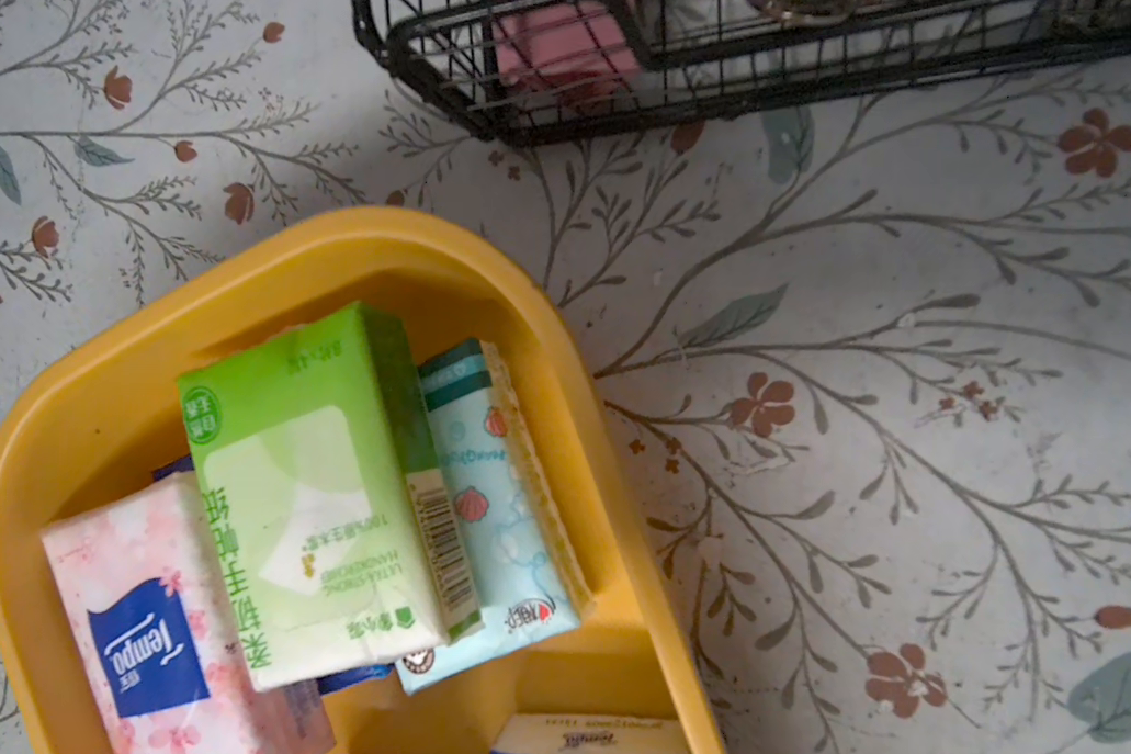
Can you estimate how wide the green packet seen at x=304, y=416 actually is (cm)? Something like 5.5 cm.
